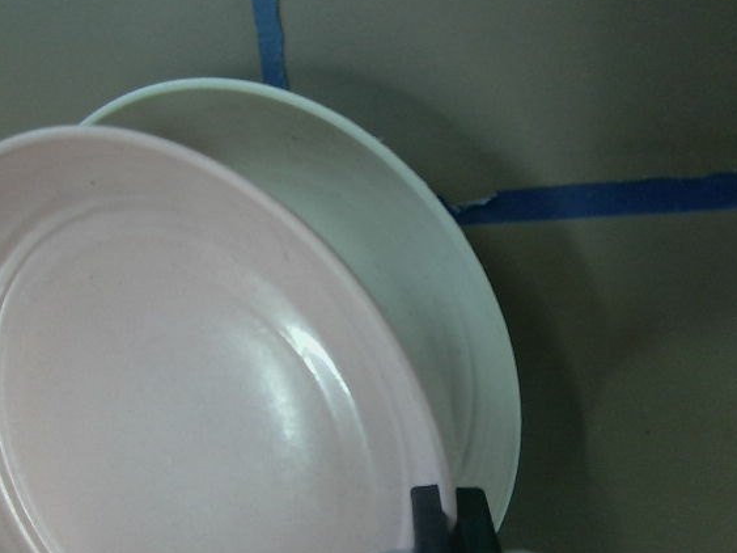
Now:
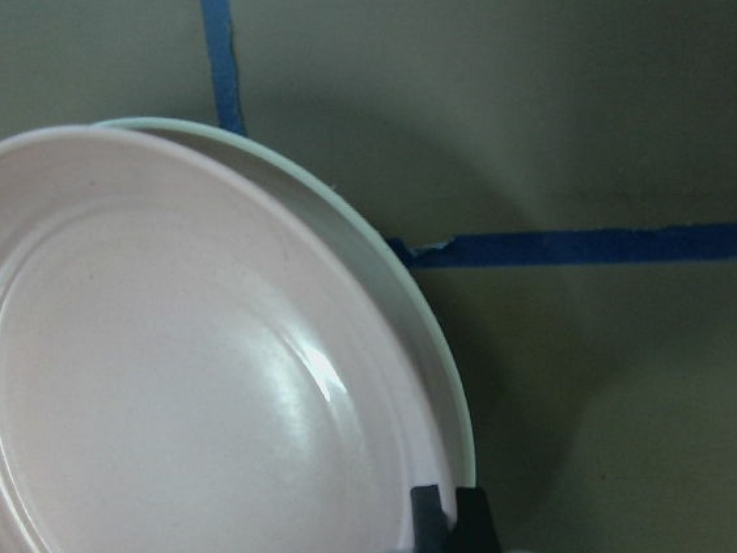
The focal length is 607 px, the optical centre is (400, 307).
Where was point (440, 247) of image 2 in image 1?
[483, 203]
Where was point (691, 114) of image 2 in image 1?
out of view
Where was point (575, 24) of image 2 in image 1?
out of view
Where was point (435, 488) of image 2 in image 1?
on the gripper
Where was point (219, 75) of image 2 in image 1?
[265, 41]
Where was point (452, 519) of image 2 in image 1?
on the gripper
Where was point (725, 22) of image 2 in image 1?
out of view
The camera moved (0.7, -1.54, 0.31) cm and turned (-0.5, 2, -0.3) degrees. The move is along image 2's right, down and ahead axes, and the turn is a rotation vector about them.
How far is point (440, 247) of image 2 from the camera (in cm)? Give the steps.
Same point in image 1: (483, 203)
Lens distortion: small
Corrected for the turn = (483, 203) rotated by (0.5, -2, 0.3) degrees = (462, 198)
Disparity in y = 198 - 247 = -49 px
Pixels from centre = 198 - 307 = -109 px
Depth = (focal length · move down - pixels from centre · move ahead) / disparity = (607 · (-1.54) - (-109) · 0.31) / (-49) = (-934.78 - (-33.79)) / (-49) = -900.99 / (-49) = 18.4 cm
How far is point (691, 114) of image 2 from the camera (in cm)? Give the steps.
Same point in image 1: out of view, so can't triangulate
Depth ≈ 15.9 cm
